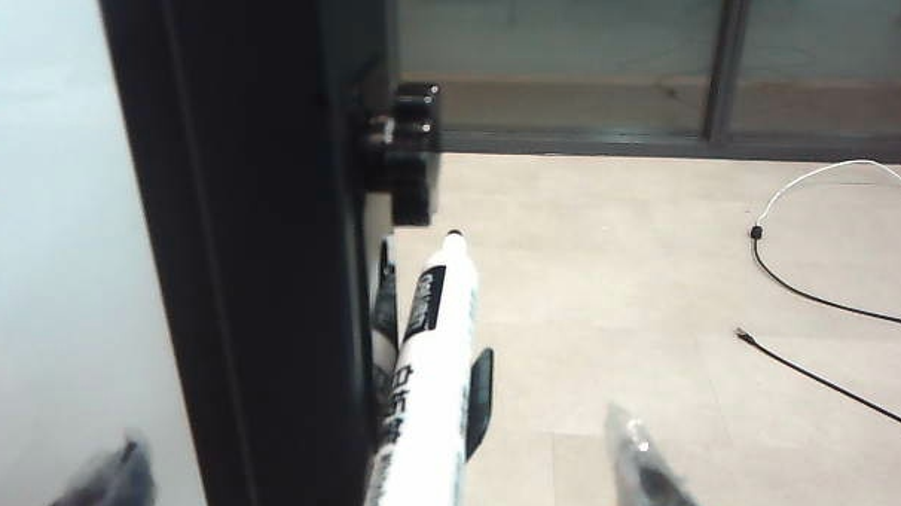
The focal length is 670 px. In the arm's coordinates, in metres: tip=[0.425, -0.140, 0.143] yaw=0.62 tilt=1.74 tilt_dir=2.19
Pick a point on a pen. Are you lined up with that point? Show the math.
Pen: at (421, 404)
Going straight down, the gripper lands at: (383, 500)
Offset right in the picture ≈ 0.005 m
Offset up in the picture ≈ 0.020 m
Picture right, in the arm's axes = (cos(yaw), sin(yaw)) = (cos(0.62), sin(0.62)) = (0.814, 0.581)
Picture up, in the arm's axes = (-sin(yaw), cos(yaw)) = (-0.581, 0.814)
Move = offset right * picture right + offset up * picture up = 0.005 * (0.814, 0.581) + 0.020 * (-0.581, 0.814) = (-0.008, 0.019) m
New position = tip + move = (0.425, -0.140) + (-0.008, 0.019) = (0.417, -0.121) m
Length of the move = sqrt((-0.008)^2 + 0.019^2) = 0.021 m
Lined up (within 0.02 m)? 0.021 >= 0.02, so no
